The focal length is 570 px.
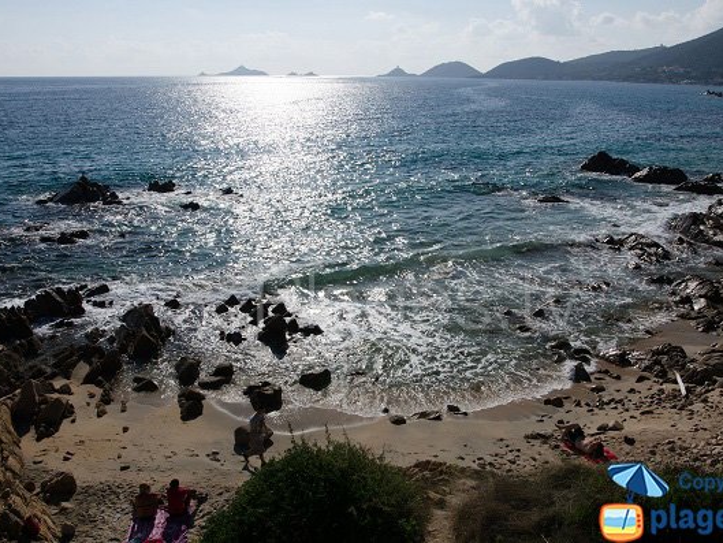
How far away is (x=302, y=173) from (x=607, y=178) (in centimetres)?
3283

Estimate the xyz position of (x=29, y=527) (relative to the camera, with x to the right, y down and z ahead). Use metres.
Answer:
(-7.60, 5.85, 13.31)

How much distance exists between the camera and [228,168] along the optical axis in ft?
222

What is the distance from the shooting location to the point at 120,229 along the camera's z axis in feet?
139

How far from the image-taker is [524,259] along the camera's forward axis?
119ft

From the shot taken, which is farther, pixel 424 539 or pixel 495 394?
pixel 495 394

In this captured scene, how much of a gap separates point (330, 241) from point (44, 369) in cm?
2072

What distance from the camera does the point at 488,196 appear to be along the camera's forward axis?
52617 millimetres

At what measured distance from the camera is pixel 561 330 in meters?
26.5

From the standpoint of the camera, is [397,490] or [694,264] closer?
[397,490]

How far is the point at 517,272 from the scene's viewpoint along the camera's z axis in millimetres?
33819

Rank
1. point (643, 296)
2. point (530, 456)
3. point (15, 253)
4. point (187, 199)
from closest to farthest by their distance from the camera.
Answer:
point (530, 456) < point (643, 296) < point (15, 253) < point (187, 199)

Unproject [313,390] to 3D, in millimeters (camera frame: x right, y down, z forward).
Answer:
(-1845, 4595, 22261)

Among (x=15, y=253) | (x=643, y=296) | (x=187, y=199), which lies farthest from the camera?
(x=187, y=199)

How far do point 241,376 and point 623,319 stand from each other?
18033 millimetres

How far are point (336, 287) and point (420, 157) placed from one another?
148ft

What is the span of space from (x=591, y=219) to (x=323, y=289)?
24.6m

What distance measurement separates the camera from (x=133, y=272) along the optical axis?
3419 cm

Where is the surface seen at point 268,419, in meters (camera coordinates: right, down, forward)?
(-3.27, 5.19, 20.31)

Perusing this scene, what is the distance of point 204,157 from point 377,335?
55.5 metres

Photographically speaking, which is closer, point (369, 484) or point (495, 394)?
point (369, 484)

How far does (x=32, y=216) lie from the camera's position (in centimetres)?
4440

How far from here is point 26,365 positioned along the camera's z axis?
23562 millimetres
